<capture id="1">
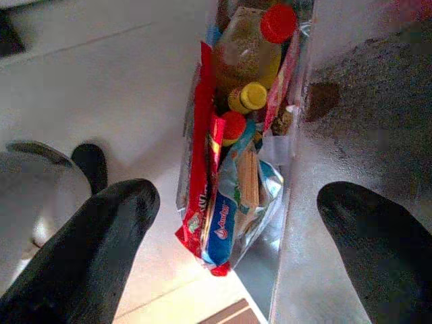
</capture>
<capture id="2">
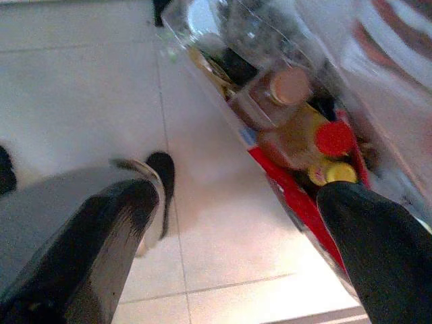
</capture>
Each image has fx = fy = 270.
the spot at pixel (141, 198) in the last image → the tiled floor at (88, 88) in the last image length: 0.589 m
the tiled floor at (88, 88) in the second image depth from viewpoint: 0.596 m
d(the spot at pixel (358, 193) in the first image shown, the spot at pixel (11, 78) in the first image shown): 0.648 m
